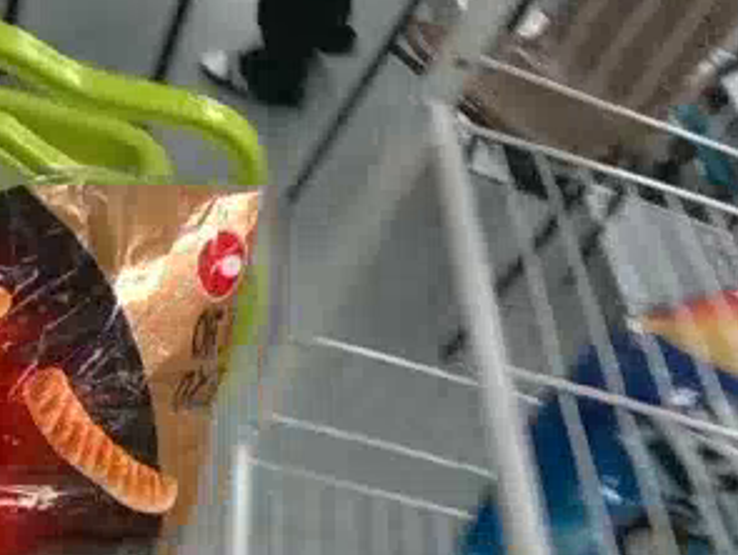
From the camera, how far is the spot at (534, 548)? Somewhere near 28.6 centimetres.
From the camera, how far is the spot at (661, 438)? Somewhere near 46.0 centimetres.
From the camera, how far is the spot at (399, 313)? Somewhere near 198.3 centimetres.
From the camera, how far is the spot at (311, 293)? Somewhere near 57.0 centimetres.
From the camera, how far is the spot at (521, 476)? Somewhere near 30.6 centimetres.
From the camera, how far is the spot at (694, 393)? Somewhere near 45.1 centimetres.
